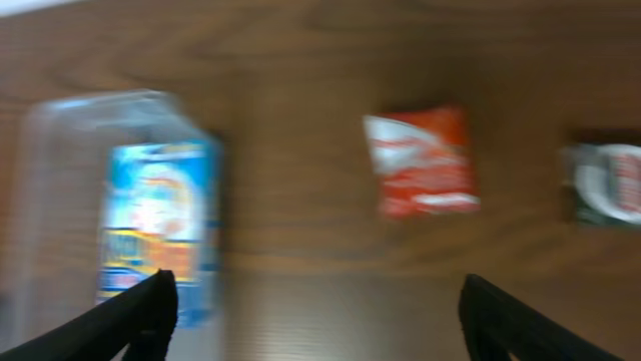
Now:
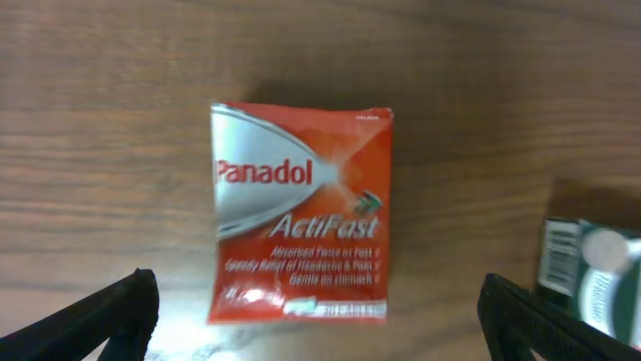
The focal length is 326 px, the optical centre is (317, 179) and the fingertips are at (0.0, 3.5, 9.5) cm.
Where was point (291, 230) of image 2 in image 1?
[419, 166]
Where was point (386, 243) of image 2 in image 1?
[468, 166]
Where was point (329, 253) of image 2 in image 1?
[440, 174]
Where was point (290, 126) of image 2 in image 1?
[408, 121]
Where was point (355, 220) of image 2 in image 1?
[450, 157]
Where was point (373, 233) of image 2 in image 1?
[461, 162]
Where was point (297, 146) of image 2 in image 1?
[414, 129]
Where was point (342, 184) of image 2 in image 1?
[439, 143]
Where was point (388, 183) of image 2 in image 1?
[465, 138]
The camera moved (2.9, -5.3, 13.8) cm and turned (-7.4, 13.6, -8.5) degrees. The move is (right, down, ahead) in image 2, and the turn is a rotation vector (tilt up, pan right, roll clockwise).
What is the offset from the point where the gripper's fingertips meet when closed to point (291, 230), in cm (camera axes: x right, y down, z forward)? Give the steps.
Same point in image 1: (419, 166)
Lens distortion: small
Corrected for the turn = (419, 166) rotated by (7.4, -13.6, 8.5) degrees = (343, 134)
Parallax in y = 134 − 230 = -96 px
Pixels from centre = 134 − 179 = -45 px
Depth = (focal length × move down − pixels from centre × move ahead) / parallax = (326 × (-5.3) − (-45) × 13.8) / (-96) = (-1727.8 − (-621)) / (-96) = -1106.8 / (-96) = 11.5 cm
Right of the camera = (x − centre x) × depth / focal length = (291 − 317) × 11.5 / 326 = -0.9 cm
Down from the camera = (y − centre y) × depth / focal length = (230 − 179) × 11.5 / 326 = 1.8 cm
Offset = (right, down, depth) − fingertips = (-0.9, 1.8, 11.5) − (0.0, 3.5, 9.5) = (-0.9, -1.7, 2.0) cm
Between the fingers? no
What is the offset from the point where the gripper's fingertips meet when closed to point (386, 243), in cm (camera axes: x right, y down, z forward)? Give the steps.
Same point in image 1: (468, 166)
Lens distortion: small
Corrected for the turn = (468, 166) rotated by (7.4, -13.6, 8.5) degrees = (386, 142)
Parallax in y = 142 − 243 = -101 px
Pixels from centre = 142 − 179 = -37 px
Depth = (focal length × move down − pixels from centre × move ahead) / parallax = (326 × (-5.3) − (-37) × 13.8) / (-101) = (-1727.8 − (-510.6)) / (-101) = -1217.2 / (-101) = 12.1 cm
Right of the camera = (x − centre x) × depth / focal length = (386 − 317) × 12.1 / 326 = 2.6 cm
Down from the camera = (y − centre y) × depth / focal length = (243 − 179) × 12.1 / 326 = 2.4 cm
Offset = (right, down, depth) − fingertips = (2.6, 2.4, 12.1) − (0.0, 3.5, 9.5) = (2.6, -1.1, 2.6) cm
Between the fingers? no
